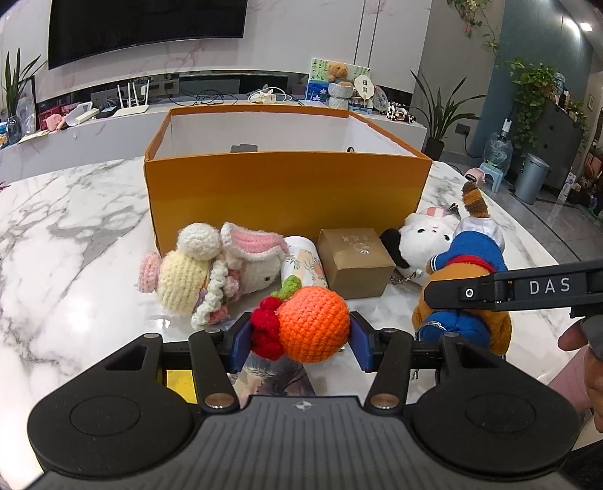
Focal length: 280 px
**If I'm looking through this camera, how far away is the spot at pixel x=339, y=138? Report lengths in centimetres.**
38.9 centimetres.

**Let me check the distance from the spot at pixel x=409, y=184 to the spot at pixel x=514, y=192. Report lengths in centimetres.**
204.1 centimetres.

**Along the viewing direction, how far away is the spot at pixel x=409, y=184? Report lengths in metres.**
0.250 metres.

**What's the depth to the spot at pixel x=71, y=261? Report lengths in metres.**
0.212 metres.

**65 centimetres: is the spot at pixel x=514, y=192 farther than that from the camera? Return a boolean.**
True

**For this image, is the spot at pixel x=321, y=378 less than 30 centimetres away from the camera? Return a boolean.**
True

